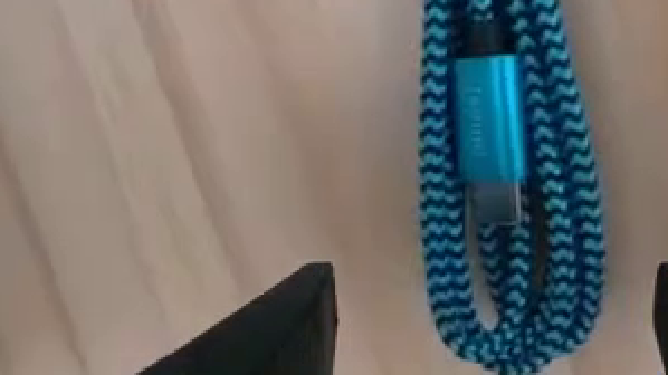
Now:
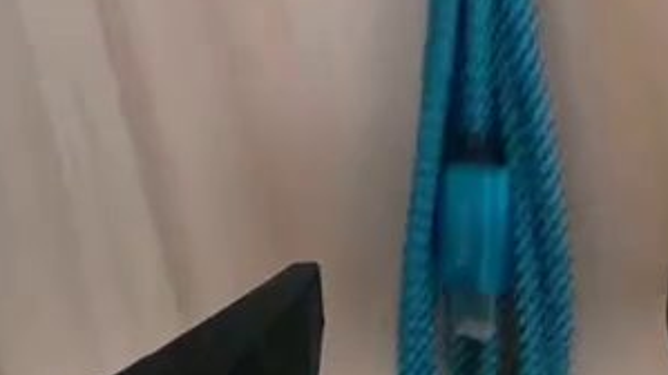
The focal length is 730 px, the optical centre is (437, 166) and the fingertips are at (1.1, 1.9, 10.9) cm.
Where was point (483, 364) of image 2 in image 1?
[516, 256]
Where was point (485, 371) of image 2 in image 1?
[519, 263]
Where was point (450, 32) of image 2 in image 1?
out of view
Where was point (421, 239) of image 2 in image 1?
[436, 143]
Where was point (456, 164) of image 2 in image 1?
[463, 56]
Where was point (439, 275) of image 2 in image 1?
[459, 173]
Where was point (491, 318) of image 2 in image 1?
[518, 206]
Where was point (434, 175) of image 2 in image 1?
[443, 71]
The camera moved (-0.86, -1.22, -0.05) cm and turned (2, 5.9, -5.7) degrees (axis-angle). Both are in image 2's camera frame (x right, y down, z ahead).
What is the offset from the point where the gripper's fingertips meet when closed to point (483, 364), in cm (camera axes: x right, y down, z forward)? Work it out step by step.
Same point in image 1: (516, 256)
Lens distortion: small
Corrected for the turn = (516, 256) rotated by (-2, -5.9, 5.7) degrees = (430, 285)
Parallax in y = 285 - 364 = -79 px
Pixels from centre = 285 - 166 = 119 px
Depth = (focal length × move down - pixels from centre × move ahead) / parallax = (730 × (-1.22) - 119 × (-0.05)) / (-79) = (-890.6 - (-5.95)) / (-79) = -884.65 / (-79) = 11.2 cm
Right of the camera = (x - centre x) × depth / focal length = (483 - 437) × 11.2 / 730 = 0.7 cm
Down from the camera = (y - centre y) × depth / focal length = (364 - 166) × 11.2 / 730 = 3.0 cm
Offset = (right, down, depth) - fingertips = (0.7, 3.0, 11.2) - (1.1, 1.9, 10.9) = (-0.4, 1.1, 0.3) cm
Between the fingers? maybe
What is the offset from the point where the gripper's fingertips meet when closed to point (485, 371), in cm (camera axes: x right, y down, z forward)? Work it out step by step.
Same point in image 1: (519, 263)
Lens distortion: small
Corrected for the turn = (519, 263) rotated by (-2, -5.9, 5.7) degrees = (433, 292)
Parallax in y = 292 - 371 = -79 px
Pixels from centre = 292 - 166 = 126 px
Depth = (focal length × move down - pixels from centre × move ahead) / parallax = (730 × (-1.22) - 126 × (-0.05)) / (-79) = (-890.6 - (-6.3)) / (-79) = -884.3 / (-79) = 11.2 cm
Right of the camera = (x - centre x) × depth / focal length = (485 - 437) × 11.2 / 730 = 0.7 cm
Down from the camera = (y - centre y) × depth / focal length = (371 - 166) × 11.2 / 730 = 3.1 cm
Offset = (right, down, depth) - fingertips = (0.7, 3.1, 11.2) - (1.1, 1.9, 10.9) = (-0.4, 1.2, 0.3) cm
Between the fingers? maybe
